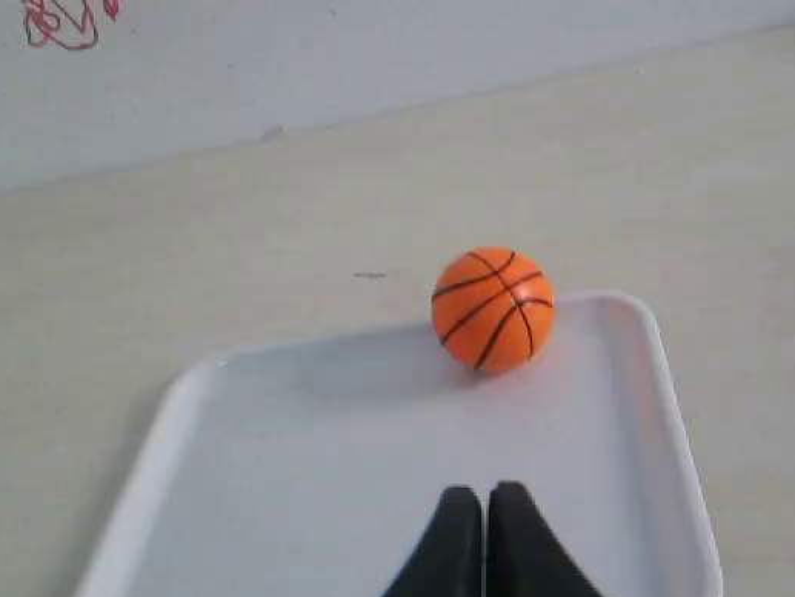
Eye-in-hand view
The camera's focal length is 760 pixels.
[request] What's the actual width across the orange ball, in inches?
[reply] 2.4 inches.
[request] How far from the white tray at (288, 510) is the orange ball at (489, 308), in inches?
[reply] 5.2 inches.
